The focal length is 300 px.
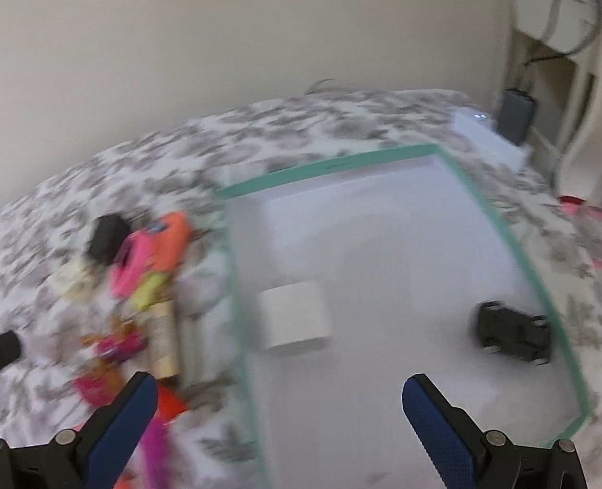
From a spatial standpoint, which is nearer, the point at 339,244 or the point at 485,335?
the point at 485,335

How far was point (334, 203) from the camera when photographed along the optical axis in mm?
278

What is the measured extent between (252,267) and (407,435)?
176 mm

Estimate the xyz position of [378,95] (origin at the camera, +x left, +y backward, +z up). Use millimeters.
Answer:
(-127, -426, 244)

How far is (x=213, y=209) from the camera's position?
0.299 metres

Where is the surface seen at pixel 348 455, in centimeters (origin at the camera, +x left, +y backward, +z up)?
(-3.3, -14.7, -12.8)

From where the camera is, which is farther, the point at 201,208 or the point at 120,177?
the point at 120,177

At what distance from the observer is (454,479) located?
0.056 meters

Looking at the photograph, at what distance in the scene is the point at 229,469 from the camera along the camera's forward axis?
148 mm

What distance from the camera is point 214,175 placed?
12.92 inches

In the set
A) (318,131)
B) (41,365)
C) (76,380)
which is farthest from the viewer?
(318,131)

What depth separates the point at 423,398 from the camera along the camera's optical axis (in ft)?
0.277

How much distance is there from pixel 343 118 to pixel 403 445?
0.381m

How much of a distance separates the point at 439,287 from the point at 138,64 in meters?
0.546

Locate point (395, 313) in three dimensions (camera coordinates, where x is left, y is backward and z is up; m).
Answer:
(-0.070, -0.203, -0.048)

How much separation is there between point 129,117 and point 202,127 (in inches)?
7.02

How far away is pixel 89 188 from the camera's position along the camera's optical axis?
0.390 meters

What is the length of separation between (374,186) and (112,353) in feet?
0.916

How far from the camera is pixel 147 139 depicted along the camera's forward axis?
44.3 cm

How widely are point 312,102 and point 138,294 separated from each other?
14.41 inches

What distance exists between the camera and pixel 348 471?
141 mm

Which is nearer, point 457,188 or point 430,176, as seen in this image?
point 457,188

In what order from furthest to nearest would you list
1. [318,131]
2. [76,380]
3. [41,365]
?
1. [318,131]
2. [41,365]
3. [76,380]
